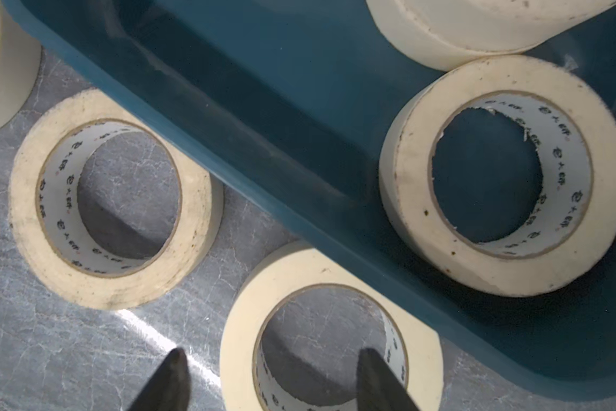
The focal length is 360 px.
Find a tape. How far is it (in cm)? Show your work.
Pixel: (97, 278)
Endpoints: (19, 148), (187, 274)
Span in pixels = √((187 − 19)² + (274 − 148)²) = 210 px
Actual span ≈ 11.5 cm
Distance = focal length × actual span / span in pixels = 360 × 11.5 / 210 = 19.7 cm
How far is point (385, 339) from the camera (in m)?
0.224
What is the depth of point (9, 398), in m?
0.231
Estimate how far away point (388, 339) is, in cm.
21.4
